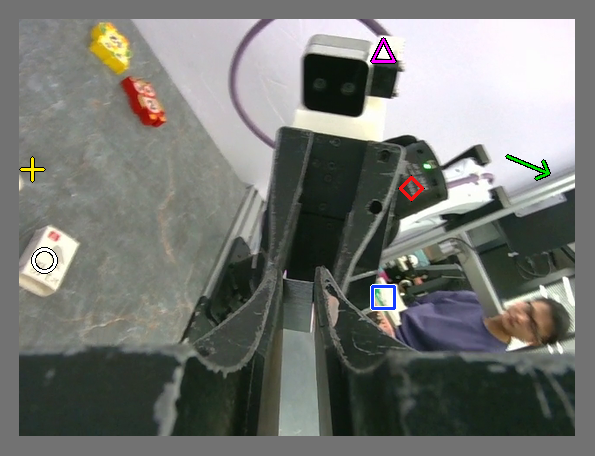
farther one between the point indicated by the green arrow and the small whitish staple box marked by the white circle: The point indicated by the green arrow.
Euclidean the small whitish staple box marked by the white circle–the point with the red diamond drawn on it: 12.0 in.
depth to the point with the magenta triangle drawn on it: 9.2 in.
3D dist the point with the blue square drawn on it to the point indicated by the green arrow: 33.6 in.
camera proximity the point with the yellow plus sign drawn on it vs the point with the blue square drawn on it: The point with the yellow plus sign drawn on it.
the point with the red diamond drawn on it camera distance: 11.8 in.
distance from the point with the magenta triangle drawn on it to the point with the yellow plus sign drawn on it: 13.1 in.
